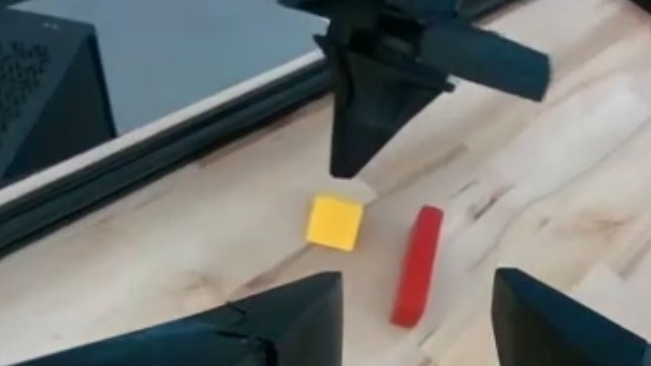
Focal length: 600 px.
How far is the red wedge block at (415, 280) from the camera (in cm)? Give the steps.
Real span ≈ 7.9 cm
Edges: (405, 327), (432, 207)
Apparent span = sqrt((432 - 405)^2 + (327 - 207)^2) = 123 px
Distance from the camera = focal length * real span / apparent span = 600 * 7.9 / 123 = 38.5 cm
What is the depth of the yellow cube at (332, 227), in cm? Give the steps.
Real span ≈ 3.1 cm
Edges: (328, 246), (340, 198)
Apparent span = sqrt((340 - 328)^2 + (246 - 198)^2) = 49 px
Distance from the camera = focal length * real span / apparent span = 600 * 3.1 / 49 = 38.0 cm
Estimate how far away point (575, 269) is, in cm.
40.2
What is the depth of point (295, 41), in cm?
181.1
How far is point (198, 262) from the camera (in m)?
0.352
